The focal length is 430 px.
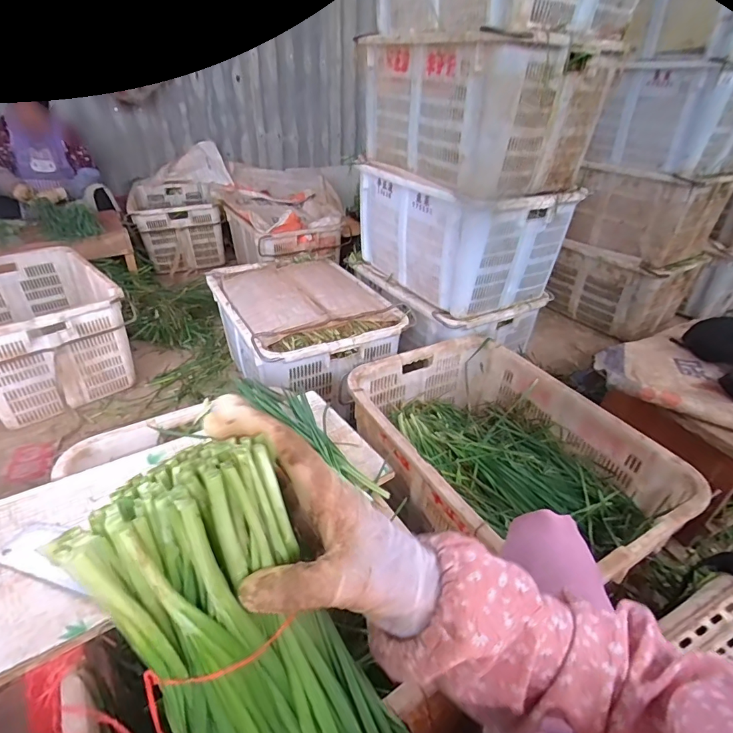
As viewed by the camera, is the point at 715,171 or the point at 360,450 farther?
the point at 715,171

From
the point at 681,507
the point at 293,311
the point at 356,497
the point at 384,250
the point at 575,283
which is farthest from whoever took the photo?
the point at 575,283

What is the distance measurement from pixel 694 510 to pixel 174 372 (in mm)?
1744

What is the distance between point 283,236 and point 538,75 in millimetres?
1505

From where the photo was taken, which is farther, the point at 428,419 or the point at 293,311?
the point at 293,311

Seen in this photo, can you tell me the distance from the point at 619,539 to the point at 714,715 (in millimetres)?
660

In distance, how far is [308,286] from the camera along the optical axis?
1509 millimetres

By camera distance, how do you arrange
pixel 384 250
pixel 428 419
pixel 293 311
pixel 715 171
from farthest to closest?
pixel 715 171
pixel 384 250
pixel 293 311
pixel 428 419

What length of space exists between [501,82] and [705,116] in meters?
1.344

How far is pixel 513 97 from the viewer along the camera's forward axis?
3.526ft

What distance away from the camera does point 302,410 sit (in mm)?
927

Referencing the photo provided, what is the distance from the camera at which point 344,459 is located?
2.576 feet

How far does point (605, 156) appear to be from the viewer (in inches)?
82.73

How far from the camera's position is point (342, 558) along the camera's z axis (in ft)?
0.772

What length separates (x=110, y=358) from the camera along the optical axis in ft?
5.045

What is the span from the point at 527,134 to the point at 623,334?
1660mm

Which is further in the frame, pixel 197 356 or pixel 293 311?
pixel 197 356

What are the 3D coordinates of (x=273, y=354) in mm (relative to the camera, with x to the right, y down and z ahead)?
(-251, -33, 1166)

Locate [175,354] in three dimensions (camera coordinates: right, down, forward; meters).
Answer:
(-0.853, -0.052, 1.926)

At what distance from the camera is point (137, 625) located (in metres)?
0.206

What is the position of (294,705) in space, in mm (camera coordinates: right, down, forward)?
(-41, 191, 243)

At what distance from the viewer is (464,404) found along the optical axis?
1.393 m

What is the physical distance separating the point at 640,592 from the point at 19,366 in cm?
187.6
